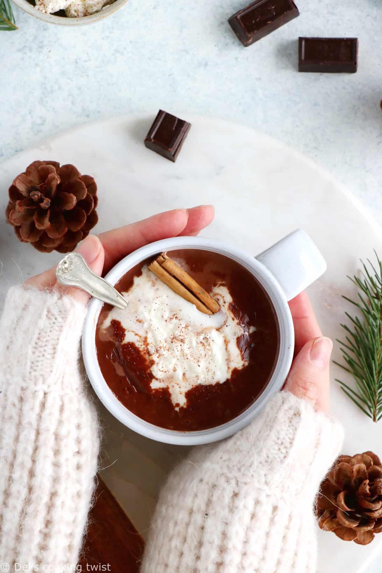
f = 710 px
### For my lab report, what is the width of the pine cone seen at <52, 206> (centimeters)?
4.9 cm

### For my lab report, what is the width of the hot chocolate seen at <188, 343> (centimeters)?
9.0 cm

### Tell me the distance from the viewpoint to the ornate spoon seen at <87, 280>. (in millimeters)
345 mm

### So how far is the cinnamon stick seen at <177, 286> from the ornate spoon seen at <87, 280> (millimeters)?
44 mm

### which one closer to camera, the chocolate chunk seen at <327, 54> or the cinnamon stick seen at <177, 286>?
the cinnamon stick

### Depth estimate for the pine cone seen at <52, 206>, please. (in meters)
0.388 m

